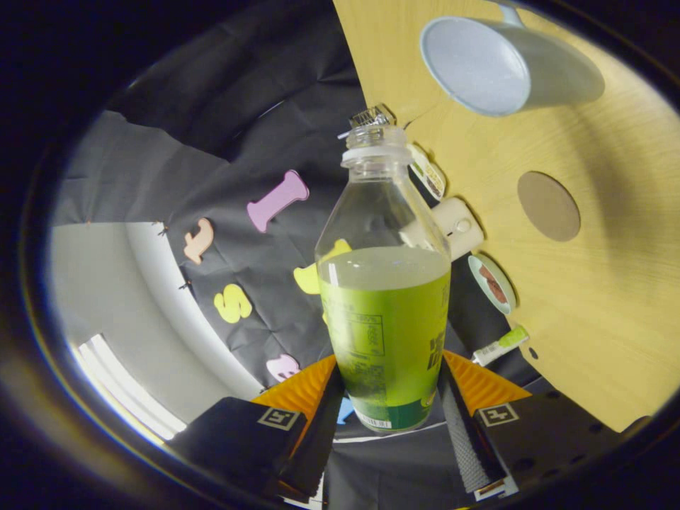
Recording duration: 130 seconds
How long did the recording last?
The recording lasted 130 seconds.

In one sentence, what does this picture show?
A gripper with orange and black fingers holds an open clear plastic bottle of pale green liquid near a wooden table.

is the uncapped bottle at pixel (385, 304) more distant from the lens than the spot at (286, 118)
Answer yes or no.
no

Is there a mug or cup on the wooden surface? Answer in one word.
Yes

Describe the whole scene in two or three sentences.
Seen through a wide fisheye lens, a two-fingered gripper holds a clear bottle with a green label in the middle of the view. To the right is a light wooden tabletop with a pale blue cup, a brown round disc and several small items. To the left, colourful letter shapes sit on a black sheet beside a pale area with bright lights.

From where this photo was taken, how far away is the spot at (260, 211)? Use a full sentence.
The z-distance from the camera to the spot at (260, 211) is 87.4 centimetres.

